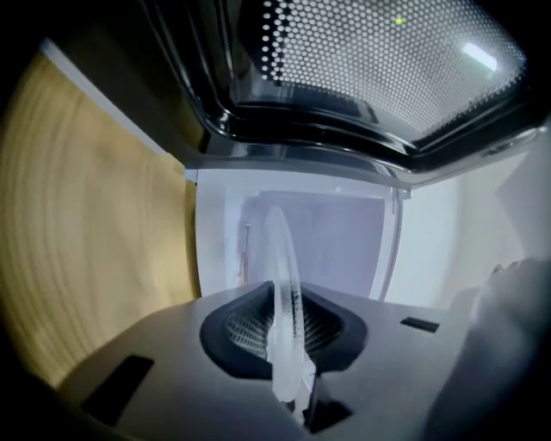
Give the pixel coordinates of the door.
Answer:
(379, 61)

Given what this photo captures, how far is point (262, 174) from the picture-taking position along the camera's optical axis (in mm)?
119

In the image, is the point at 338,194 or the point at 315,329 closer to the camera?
the point at 315,329

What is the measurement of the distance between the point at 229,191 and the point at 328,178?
0.326ft

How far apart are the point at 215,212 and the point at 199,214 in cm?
1.7

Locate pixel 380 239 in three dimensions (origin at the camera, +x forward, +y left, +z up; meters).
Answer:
(0.133, -0.123, -0.024)

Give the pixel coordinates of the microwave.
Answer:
(337, 241)

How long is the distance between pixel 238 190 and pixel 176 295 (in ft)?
0.392

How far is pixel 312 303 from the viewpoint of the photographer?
0.073 meters

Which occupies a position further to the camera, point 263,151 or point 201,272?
point 201,272

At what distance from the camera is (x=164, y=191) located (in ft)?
0.285

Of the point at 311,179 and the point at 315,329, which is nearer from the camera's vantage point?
the point at 315,329

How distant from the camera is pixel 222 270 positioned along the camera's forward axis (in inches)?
4.62

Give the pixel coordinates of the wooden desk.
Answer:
(94, 232)

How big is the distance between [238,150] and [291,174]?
0.057 meters

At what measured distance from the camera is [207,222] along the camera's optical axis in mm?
113

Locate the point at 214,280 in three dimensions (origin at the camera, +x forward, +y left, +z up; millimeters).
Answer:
(117, 65, -62)

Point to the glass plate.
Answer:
[280,257]

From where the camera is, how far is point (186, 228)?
0.115m

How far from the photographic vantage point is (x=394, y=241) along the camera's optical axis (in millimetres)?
133

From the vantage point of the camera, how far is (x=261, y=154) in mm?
81
